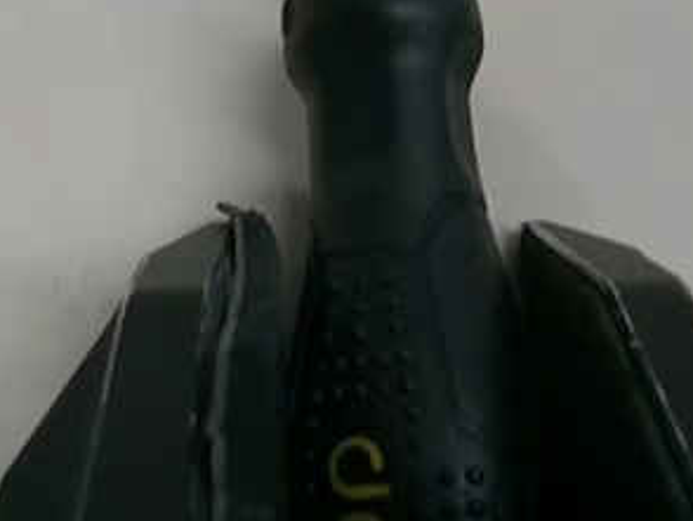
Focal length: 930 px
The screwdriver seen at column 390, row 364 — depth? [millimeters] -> Maybe 79 millimeters.
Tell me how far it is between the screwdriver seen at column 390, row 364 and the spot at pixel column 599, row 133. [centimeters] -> That's roughly 4.5 centimeters.
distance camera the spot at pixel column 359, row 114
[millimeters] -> It's roughly 92 millimeters from the lens.
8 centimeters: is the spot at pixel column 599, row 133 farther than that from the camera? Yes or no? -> Yes.
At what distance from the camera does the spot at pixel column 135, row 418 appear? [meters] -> Depth: 0.063 meters.
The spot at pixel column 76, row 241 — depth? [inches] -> 4.3 inches from the camera.
